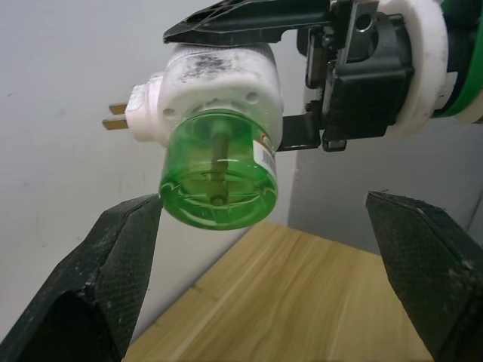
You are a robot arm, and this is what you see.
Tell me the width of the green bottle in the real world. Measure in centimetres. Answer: 3.8 centimetres.
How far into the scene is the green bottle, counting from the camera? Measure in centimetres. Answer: 10.0 centimetres.
